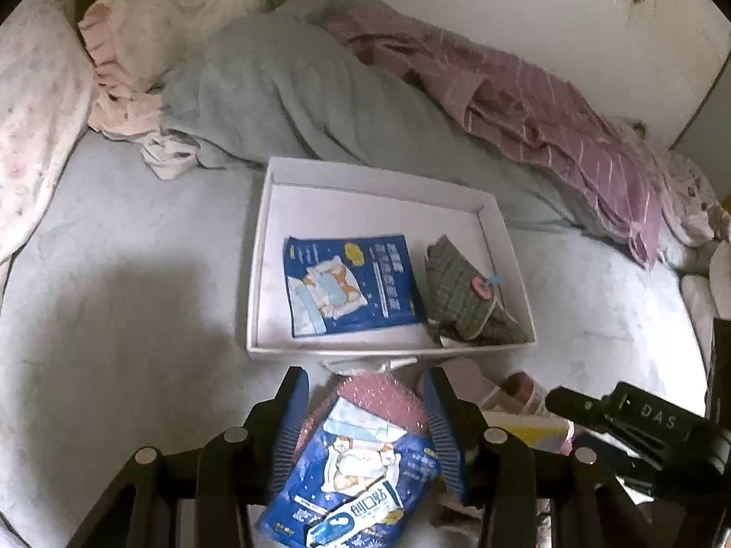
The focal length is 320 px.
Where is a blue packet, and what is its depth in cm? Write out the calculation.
Location: (344, 285)
Opposite edges: (286, 289), (412, 273)
Size in pixels = √((412 - 286)² + (289 - 273)²) = 127 px
True size ≈ 12.4 cm
Depth = focal length · true size / size in pixels = 320 · 12.4 / 127 = 31.2 cm
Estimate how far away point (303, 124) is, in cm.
30.8
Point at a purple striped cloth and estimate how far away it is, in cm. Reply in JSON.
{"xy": [473, 87], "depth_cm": 31.2}
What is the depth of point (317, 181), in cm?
32.7
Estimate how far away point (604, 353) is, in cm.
34.4
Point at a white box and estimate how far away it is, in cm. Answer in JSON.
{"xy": [310, 199], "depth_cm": 32.4}
